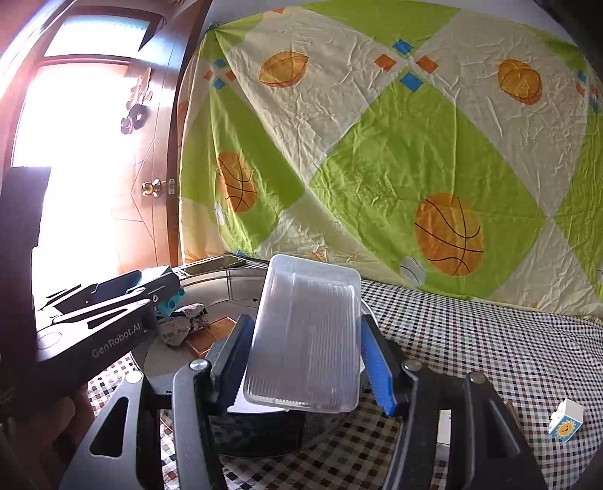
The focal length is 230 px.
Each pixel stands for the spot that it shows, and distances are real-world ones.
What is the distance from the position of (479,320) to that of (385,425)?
29.5 centimetres

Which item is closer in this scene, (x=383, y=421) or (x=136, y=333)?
(x=136, y=333)

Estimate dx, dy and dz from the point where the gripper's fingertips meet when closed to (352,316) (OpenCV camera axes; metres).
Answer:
(0.022, -0.009, -0.021)

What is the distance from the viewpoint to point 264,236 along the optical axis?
566 millimetres

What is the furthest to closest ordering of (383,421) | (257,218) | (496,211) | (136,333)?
(257,218), (496,211), (383,421), (136,333)

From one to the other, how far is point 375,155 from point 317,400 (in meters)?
0.428

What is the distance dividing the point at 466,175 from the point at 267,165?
1.445 ft

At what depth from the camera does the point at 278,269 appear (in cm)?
11.8

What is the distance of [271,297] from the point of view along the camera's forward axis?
0.109m

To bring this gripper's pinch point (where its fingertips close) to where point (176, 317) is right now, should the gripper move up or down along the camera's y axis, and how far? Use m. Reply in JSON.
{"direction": "down", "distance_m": 0.030}

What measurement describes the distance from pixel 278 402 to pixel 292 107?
21.30 inches

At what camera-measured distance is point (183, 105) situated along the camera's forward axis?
1.823 ft

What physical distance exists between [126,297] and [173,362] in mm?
146

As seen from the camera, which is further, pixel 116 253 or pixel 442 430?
pixel 116 253

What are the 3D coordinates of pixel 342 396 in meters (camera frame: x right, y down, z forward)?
(0.016, 0.058, 0.085)

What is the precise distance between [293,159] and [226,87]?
34.1 centimetres

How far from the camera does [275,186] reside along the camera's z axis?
20.78 inches

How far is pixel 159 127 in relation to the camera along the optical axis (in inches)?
24.01

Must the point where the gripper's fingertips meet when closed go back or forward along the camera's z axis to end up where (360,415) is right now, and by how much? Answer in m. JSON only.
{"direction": "forward", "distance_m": 0.043}

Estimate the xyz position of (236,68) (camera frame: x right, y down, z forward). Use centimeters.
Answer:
(-18.9, -53.7, 46.4)

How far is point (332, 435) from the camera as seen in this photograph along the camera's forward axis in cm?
15.2

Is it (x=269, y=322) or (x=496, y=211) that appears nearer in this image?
(x=269, y=322)

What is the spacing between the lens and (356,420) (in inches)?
6.57

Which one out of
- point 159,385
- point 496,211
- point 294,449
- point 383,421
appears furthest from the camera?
point 496,211

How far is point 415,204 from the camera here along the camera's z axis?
394mm

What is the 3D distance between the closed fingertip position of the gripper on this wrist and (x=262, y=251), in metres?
0.457

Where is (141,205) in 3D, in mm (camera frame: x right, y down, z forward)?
(-664, -219, 755)
